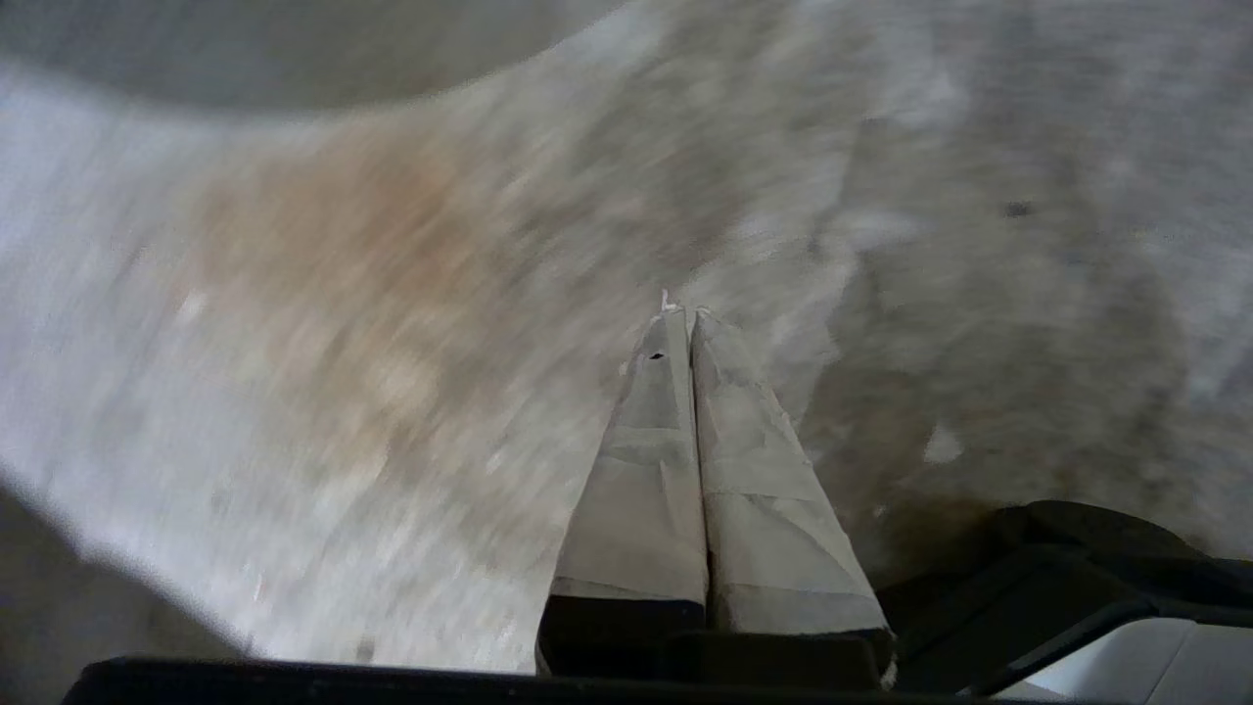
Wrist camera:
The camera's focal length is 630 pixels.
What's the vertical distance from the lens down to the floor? 19.6 in
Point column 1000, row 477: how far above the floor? 0.0 in
